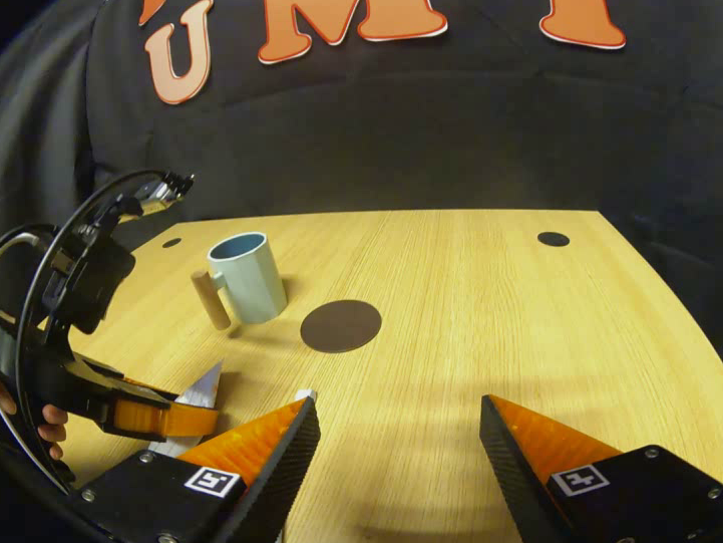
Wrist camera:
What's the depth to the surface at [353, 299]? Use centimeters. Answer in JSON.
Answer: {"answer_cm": 37.9}
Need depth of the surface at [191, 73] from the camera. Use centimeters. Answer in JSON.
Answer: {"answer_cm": 52.6}
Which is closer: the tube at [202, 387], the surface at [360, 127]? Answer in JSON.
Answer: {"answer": "tube at [202, 387]"}
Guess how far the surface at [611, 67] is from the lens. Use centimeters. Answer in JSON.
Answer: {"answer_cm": 27.3}
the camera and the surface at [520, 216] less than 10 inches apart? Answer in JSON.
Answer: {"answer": false}
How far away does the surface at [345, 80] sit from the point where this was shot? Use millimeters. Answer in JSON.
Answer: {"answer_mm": 461}
